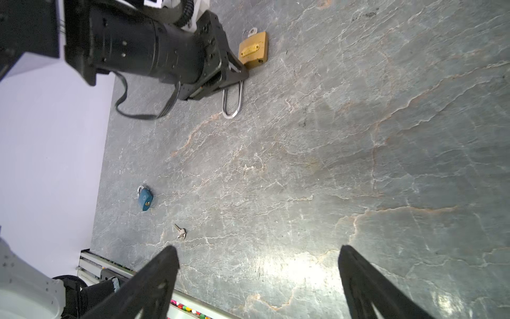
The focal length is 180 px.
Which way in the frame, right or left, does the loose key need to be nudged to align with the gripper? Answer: Right
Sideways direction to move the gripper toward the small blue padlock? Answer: Left
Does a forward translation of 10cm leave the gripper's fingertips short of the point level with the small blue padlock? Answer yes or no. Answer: Yes
